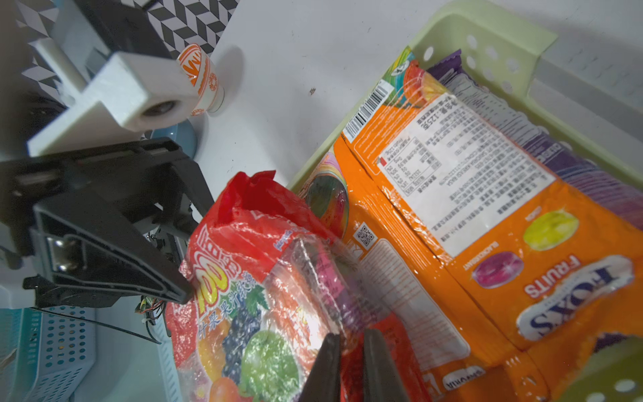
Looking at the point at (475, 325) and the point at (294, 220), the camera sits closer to the point at (475, 325).
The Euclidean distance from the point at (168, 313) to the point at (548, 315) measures 21 cm.
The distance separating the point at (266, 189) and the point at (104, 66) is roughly 9 cm.
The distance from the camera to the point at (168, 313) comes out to 15 cm.
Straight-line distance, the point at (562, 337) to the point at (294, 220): 13 cm.
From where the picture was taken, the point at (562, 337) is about 9 cm away.
